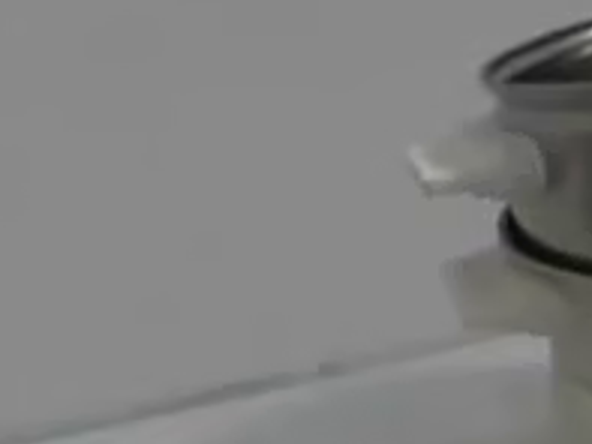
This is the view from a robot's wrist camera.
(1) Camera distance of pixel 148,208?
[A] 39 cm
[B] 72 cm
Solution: B
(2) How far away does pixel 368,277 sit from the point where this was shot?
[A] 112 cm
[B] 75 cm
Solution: B
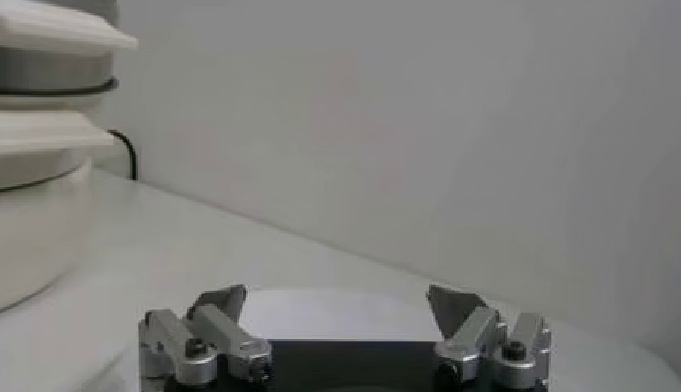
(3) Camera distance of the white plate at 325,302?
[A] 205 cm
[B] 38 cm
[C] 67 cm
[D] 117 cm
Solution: B
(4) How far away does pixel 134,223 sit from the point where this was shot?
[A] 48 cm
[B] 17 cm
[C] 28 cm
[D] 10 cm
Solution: A
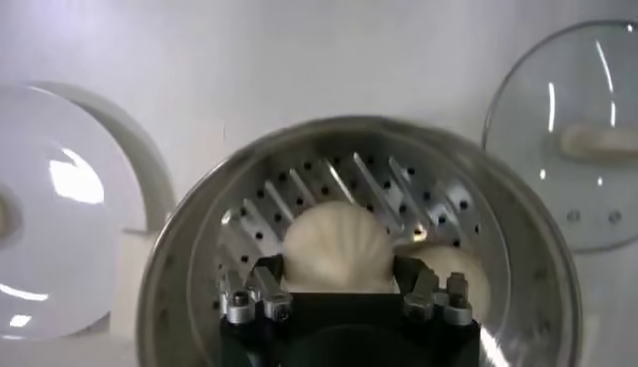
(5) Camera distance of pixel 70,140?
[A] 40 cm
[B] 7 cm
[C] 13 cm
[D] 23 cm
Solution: A
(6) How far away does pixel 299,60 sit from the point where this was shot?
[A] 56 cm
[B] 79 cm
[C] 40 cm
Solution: C
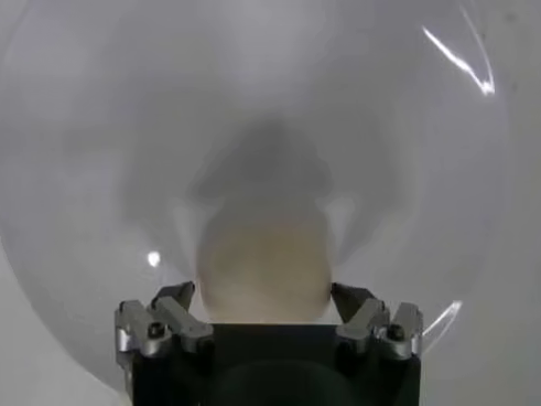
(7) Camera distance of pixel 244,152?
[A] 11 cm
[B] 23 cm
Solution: B
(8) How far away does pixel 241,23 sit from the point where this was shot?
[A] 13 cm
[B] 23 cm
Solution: B
